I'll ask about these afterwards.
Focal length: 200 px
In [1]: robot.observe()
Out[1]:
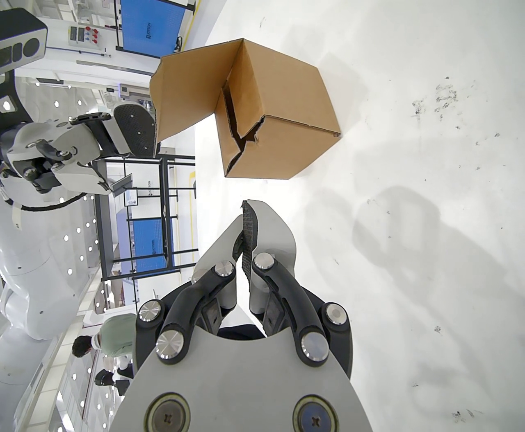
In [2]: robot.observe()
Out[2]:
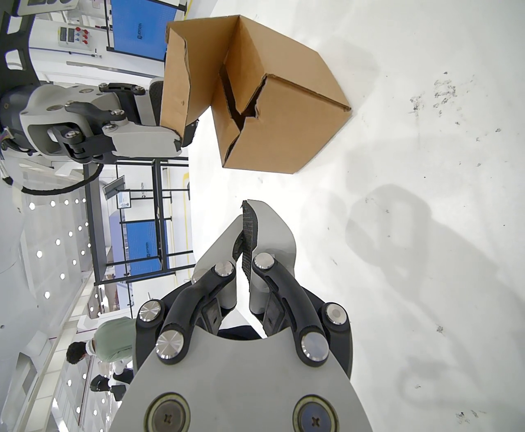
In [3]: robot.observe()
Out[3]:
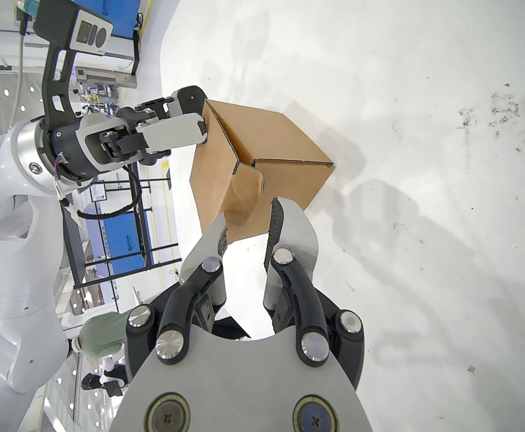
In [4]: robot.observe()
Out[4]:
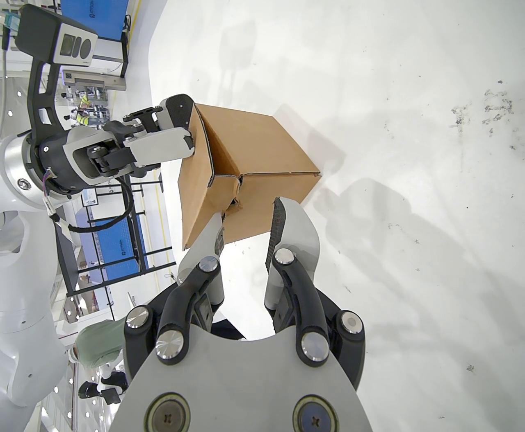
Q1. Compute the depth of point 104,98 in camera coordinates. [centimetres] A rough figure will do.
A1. 394 centimetres.

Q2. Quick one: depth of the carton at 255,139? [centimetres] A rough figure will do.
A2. 14 centimetres.

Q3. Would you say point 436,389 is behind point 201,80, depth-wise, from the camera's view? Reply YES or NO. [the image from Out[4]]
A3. NO.

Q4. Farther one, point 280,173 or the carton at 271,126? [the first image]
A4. Point 280,173.

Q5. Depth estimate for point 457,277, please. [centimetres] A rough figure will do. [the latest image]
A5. 10 centimetres.

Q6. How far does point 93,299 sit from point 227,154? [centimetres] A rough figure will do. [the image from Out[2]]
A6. 581 centimetres.

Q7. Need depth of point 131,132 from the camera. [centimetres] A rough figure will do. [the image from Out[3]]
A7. 16 centimetres.

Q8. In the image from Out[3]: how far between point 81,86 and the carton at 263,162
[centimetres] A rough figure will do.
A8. 540 centimetres.

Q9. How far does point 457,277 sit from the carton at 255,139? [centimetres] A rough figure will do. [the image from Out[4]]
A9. 15 centimetres.

